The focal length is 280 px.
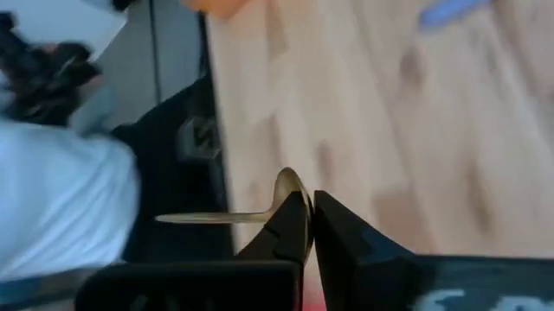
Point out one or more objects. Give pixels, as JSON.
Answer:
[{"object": "gold spoon", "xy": [216, 216]}, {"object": "bowl", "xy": [288, 192]}]

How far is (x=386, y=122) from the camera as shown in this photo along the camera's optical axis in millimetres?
257

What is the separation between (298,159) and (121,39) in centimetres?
307.9

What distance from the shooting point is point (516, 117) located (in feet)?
0.660

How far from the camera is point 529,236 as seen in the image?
0.628ft

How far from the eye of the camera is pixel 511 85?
0.671 feet

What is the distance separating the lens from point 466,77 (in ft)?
0.728

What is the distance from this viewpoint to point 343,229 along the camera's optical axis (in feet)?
0.240

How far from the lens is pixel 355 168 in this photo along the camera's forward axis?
272mm

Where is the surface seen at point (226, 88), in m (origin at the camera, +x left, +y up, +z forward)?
(0.079, 0.096, 0.399)

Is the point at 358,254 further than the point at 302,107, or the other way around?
the point at 302,107

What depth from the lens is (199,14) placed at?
1.498 feet

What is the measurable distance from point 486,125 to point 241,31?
1.031ft

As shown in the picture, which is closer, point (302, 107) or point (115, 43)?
point (302, 107)

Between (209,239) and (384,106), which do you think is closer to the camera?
(384,106)

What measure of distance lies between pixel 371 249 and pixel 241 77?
0.352 m

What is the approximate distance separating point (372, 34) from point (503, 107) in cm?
13.1

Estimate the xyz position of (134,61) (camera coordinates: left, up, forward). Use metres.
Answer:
(1.309, 0.841, 2.482)
